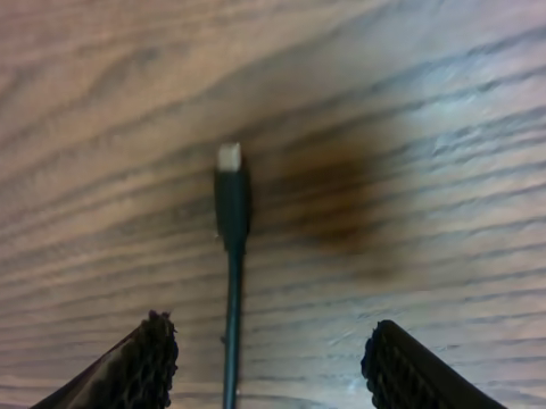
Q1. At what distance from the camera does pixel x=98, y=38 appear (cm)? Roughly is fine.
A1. It's about 12 centimetres away.

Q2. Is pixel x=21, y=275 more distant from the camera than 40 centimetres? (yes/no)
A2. no

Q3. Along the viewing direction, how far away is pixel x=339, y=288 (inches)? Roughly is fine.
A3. Pixel x=339, y=288 sits about 5 inches away.

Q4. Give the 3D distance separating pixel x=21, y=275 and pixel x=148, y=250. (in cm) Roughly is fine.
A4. approx 6 centimetres

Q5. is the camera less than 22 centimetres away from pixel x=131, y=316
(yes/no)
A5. yes

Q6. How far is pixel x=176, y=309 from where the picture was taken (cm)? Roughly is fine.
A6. Roughly 13 centimetres.

